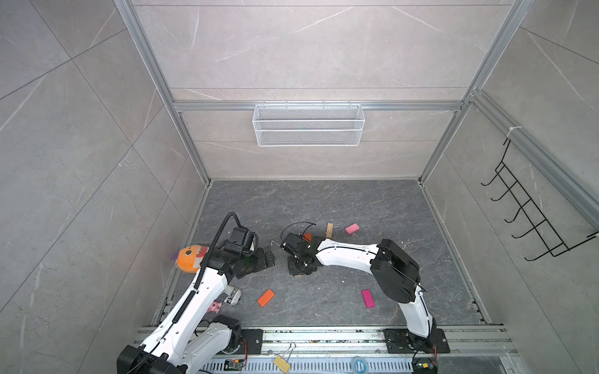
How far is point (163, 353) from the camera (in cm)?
39.2
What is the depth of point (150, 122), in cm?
82.4
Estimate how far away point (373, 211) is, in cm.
110.2
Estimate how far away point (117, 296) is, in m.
0.686
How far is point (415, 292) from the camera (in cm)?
54.7
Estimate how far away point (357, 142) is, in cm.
96.3
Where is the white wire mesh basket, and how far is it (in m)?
(283, 128), 1.022 m
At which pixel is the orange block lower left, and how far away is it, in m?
(267, 297), 0.839 m
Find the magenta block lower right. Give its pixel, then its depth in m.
(369, 303), 0.830 m
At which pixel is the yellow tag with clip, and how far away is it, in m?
(278, 359), 0.713 m
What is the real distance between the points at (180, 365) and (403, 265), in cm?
52.2
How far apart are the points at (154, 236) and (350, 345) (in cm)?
78.0
